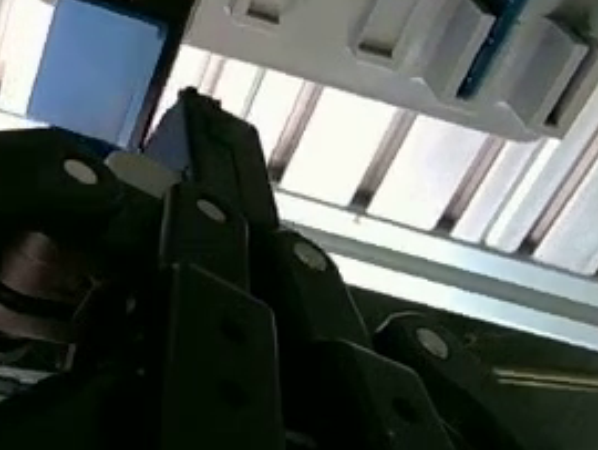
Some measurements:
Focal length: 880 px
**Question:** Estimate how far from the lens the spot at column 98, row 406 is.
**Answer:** approximately 8.3 centimeters

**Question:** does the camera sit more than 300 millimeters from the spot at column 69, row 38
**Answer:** no

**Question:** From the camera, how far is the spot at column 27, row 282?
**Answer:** approximately 10.4 centimeters

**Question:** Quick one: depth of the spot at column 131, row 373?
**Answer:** approximately 8.9 centimeters

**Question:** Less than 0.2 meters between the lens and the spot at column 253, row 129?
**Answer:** yes

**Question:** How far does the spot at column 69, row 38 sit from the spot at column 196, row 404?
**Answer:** approximately 9.8 centimeters

